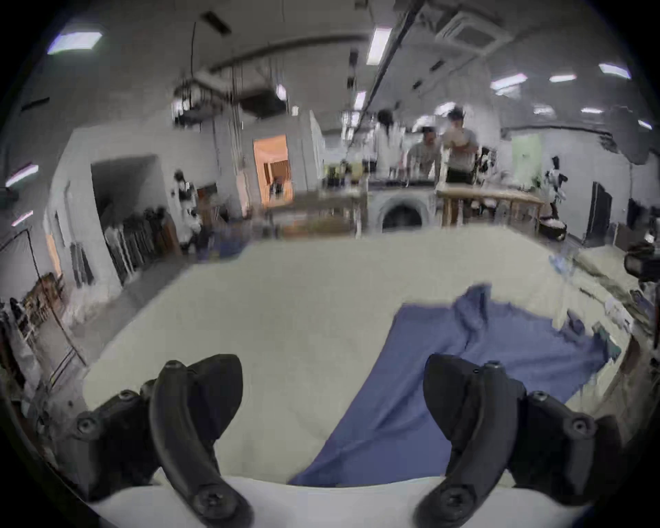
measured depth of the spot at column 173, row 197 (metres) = 2.61
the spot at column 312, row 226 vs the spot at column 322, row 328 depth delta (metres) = 1.46
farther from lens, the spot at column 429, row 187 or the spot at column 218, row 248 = spot at column 429, row 187
